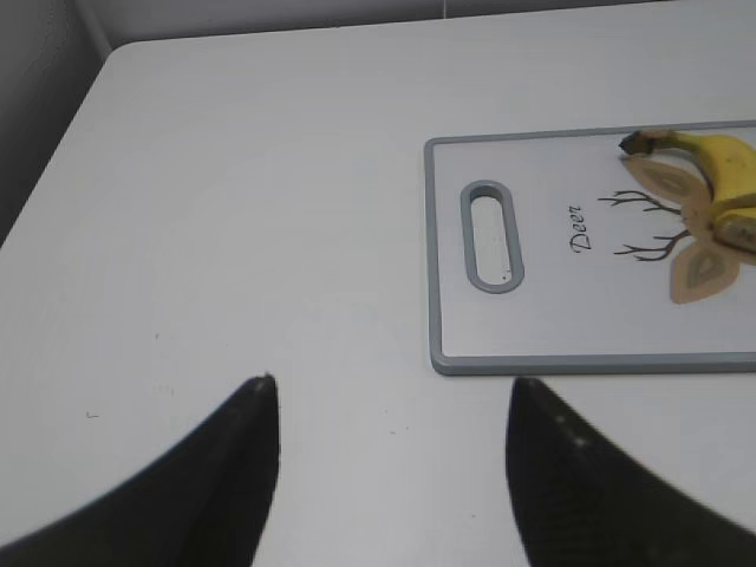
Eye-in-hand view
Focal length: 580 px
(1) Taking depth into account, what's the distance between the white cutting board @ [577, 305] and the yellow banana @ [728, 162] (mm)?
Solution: 159
